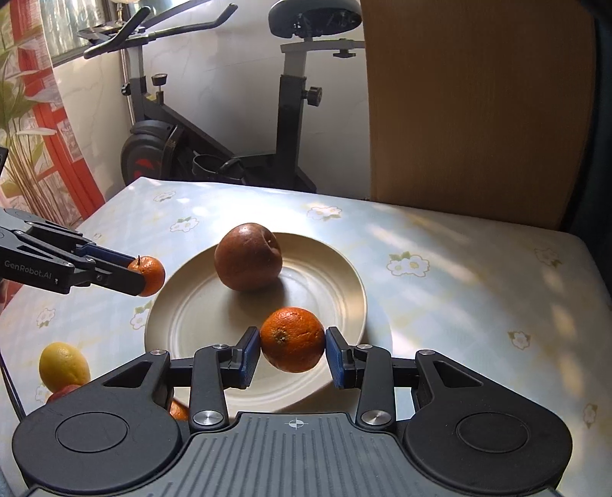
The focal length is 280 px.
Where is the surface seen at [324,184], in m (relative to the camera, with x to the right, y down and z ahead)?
(0.121, -0.328, 1.086)

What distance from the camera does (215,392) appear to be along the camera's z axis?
0.227 ft

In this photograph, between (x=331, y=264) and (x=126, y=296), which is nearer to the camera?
(x=331, y=264)

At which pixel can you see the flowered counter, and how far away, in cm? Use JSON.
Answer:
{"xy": [459, 275], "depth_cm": 25.7}

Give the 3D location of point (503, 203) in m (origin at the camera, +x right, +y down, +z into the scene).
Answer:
(0.292, -0.091, 0.313)

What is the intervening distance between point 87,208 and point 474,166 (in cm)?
99.5

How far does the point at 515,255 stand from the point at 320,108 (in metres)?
0.84

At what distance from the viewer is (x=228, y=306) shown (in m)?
0.27

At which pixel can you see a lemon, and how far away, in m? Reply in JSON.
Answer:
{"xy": [63, 363], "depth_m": 0.187}

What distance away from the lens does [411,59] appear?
9.61 inches

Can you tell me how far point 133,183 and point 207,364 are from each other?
0.65m

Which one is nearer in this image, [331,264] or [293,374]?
[293,374]

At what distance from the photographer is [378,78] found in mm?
279

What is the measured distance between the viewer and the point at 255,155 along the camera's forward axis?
79.1 cm

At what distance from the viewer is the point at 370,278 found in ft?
0.90

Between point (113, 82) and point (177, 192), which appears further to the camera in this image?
point (113, 82)

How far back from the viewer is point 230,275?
24.8 centimetres

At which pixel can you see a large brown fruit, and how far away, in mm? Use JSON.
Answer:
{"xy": [248, 257], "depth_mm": 240}

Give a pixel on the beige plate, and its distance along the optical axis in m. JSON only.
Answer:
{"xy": [355, 290], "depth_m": 0.237}

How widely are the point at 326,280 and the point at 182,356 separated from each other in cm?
15.0

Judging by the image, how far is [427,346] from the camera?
210 mm
